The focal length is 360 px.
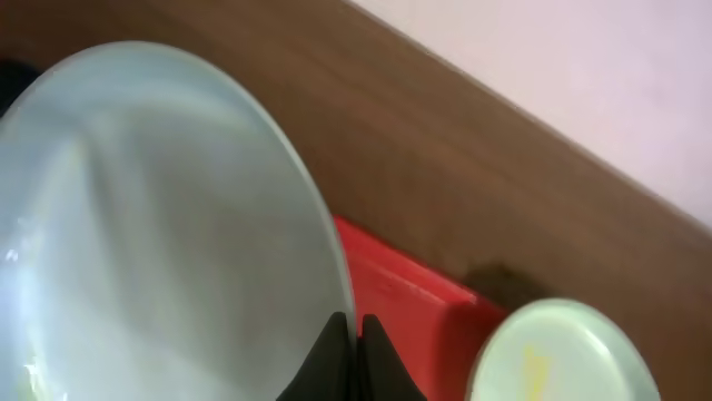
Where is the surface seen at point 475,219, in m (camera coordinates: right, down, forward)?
(0.122, 0.021, 0.358)

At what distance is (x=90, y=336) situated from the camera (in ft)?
0.457

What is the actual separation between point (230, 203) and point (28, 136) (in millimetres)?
82

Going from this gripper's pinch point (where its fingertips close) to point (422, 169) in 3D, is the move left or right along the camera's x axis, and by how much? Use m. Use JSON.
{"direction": "right", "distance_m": 0.069}

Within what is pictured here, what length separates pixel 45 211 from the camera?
0.137m

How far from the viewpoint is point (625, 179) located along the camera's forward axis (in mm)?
479

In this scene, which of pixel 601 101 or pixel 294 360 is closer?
pixel 294 360

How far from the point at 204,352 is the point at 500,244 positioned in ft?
0.991

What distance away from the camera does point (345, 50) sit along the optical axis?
0.390m

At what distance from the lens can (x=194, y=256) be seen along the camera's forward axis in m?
0.125

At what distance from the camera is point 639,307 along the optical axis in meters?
0.389

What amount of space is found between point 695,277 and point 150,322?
23.41 inches

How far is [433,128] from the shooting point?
1.276 ft

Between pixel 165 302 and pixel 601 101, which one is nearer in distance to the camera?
pixel 165 302

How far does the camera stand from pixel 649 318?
1.275ft

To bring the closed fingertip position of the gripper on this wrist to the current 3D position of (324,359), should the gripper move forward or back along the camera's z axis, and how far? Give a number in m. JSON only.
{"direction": "back", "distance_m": 0.027}

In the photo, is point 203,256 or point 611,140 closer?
point 203,256

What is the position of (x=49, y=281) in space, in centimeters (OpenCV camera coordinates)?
(-12.0, 3.2, 14.1)

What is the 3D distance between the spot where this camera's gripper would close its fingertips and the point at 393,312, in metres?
0.200

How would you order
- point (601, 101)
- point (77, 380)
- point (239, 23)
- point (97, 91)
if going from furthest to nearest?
point (601, 101)
point (239, 23)
point (77, 380)
point (97, 91)

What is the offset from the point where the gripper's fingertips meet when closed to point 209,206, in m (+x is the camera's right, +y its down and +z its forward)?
(-0.047, -0.032, 0.024)

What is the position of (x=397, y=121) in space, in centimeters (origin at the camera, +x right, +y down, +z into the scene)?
(4.6, -8.0, 37.4)

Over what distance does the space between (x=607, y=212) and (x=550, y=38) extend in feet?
0.726

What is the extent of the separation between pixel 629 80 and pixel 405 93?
239mm

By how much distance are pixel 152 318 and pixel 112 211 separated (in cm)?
4.2

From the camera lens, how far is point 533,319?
0.298 m

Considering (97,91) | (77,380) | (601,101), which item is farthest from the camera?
(601,101)
